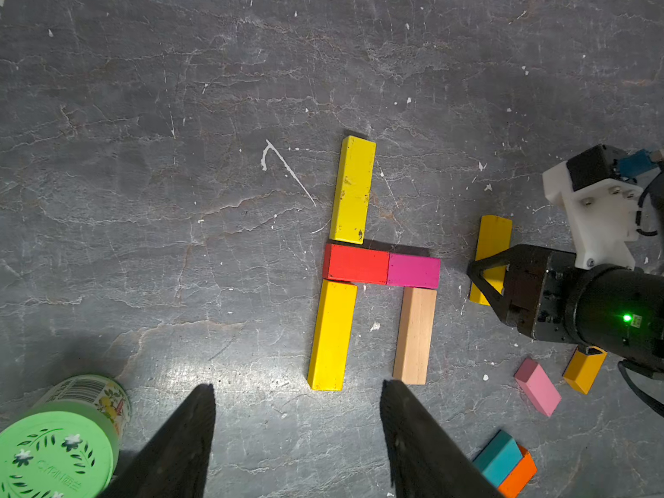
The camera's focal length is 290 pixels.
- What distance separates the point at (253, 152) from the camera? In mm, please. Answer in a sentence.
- The camera is separated from the point at (253, 152) by 240 mm.
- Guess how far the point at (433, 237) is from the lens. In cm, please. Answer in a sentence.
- From the viewpoint of this photo, the point at (433, 237) is 32.0 cm away.
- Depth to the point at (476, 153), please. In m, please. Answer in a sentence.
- In camera coordinates, the point at (476, 153) has a depth of 0.339 m.
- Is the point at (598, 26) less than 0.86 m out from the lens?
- Yes
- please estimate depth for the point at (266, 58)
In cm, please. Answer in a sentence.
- From the viewpoint of this photo, the point at (266, 58) is 24.1 cm away.
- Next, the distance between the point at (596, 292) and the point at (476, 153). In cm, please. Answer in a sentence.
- Measured point to point, the point at (596, 292) and the point at (476, 153) are 16.9 cm apart.
